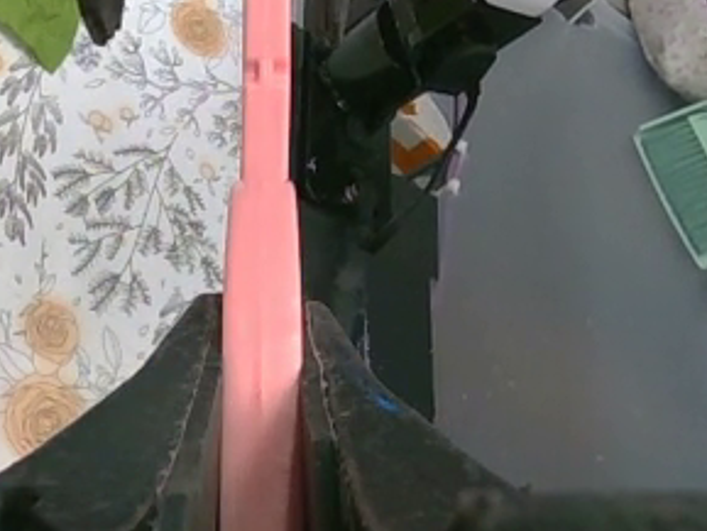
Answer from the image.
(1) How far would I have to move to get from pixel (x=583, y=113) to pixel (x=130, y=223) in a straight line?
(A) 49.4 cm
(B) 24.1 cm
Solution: (A) 49.4 cm
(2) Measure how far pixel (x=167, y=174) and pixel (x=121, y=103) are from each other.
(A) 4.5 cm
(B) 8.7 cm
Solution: (A) 4.5 cm
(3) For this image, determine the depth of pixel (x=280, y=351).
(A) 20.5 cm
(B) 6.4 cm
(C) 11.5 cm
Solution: (C) 11.5 cm
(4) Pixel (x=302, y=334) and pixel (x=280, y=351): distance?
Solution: 0.7 cm
